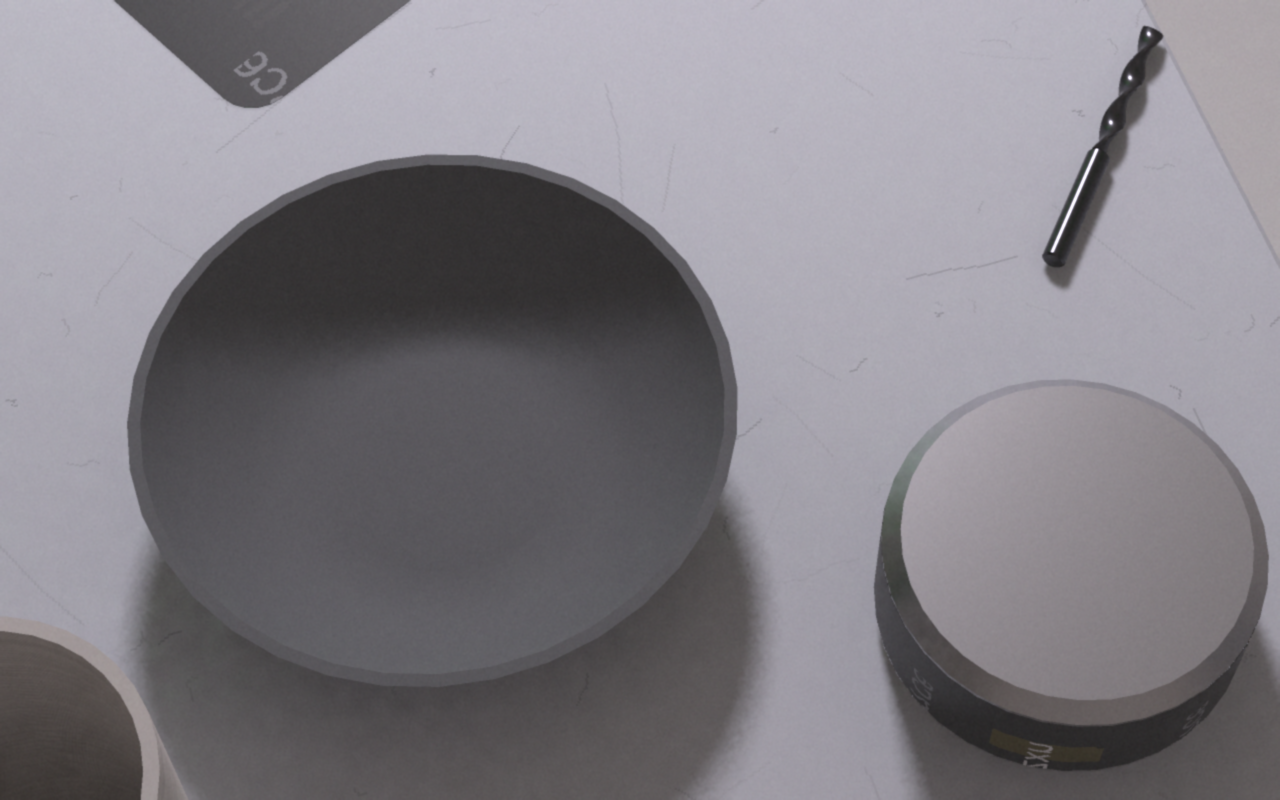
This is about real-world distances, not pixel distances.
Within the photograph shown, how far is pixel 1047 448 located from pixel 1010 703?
0.061m

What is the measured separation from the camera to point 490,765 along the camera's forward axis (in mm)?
591

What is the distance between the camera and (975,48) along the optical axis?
2.254ft

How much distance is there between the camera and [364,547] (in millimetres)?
614

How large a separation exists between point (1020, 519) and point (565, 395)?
118 mm

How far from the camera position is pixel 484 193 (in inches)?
25.07

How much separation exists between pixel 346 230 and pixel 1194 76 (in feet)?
3.064

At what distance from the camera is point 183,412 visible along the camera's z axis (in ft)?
2.015

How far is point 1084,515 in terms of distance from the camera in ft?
1.903

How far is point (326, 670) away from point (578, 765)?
63mm

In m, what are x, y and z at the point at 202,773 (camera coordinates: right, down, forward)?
(-0.098, 0.084, 0.591)

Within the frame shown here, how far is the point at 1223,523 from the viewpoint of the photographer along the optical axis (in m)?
0.579

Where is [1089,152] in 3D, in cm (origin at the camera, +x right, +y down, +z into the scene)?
(11.3, -6.2, 66.4)

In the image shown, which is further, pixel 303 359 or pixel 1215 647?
pixel 303 359

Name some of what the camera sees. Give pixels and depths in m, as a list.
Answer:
- bowl (432, 420): 0.630 m

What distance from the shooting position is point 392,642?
593 mm

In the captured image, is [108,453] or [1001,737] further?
[108,453]
